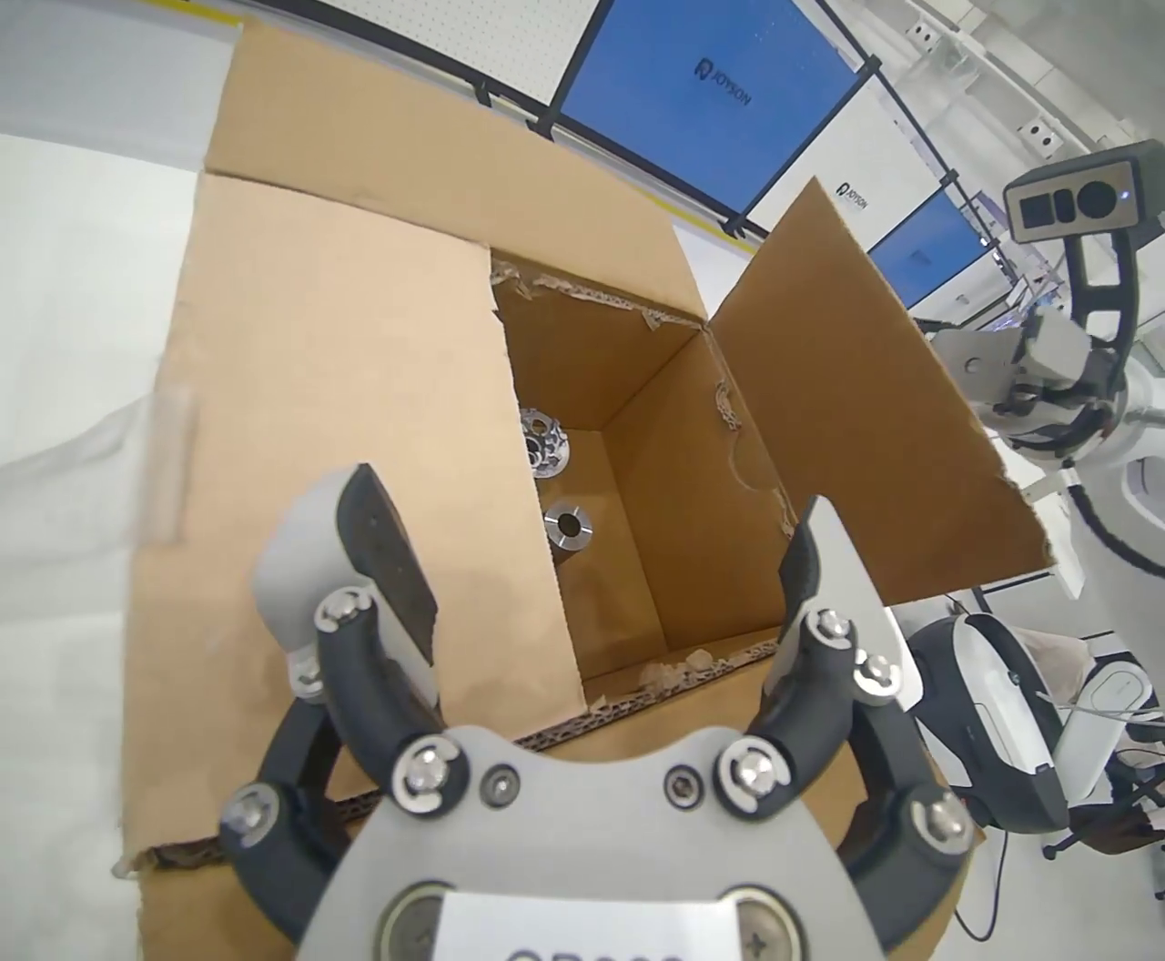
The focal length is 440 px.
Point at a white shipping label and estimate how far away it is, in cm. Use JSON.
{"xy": [479, 925], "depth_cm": 4.7}
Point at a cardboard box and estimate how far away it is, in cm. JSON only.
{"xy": [366, 208], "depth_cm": 19.6}
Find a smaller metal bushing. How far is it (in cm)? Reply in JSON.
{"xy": [568, 525], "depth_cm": 34.2}
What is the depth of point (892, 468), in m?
0.233
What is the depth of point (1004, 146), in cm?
431.2
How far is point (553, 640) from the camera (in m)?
0.160
